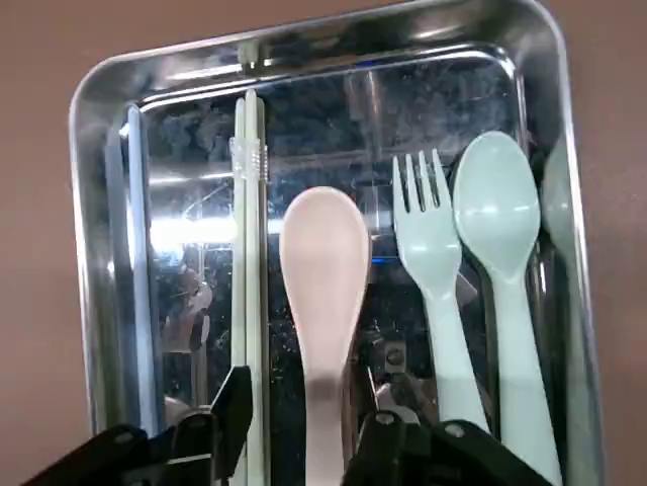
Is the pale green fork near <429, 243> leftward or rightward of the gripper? right
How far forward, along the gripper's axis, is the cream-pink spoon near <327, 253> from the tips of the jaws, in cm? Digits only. 0.9
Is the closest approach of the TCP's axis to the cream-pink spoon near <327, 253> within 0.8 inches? no
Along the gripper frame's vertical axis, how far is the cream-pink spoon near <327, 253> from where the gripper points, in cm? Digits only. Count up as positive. 5.0
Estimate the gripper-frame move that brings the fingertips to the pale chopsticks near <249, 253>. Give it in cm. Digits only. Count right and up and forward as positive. (-2.6, 4.8, 2.6)
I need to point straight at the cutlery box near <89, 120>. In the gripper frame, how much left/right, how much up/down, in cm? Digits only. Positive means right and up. (-9.8, 10.7)
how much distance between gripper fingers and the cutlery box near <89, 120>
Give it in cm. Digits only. 14.9
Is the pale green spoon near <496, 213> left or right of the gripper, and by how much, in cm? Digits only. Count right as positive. 7.5
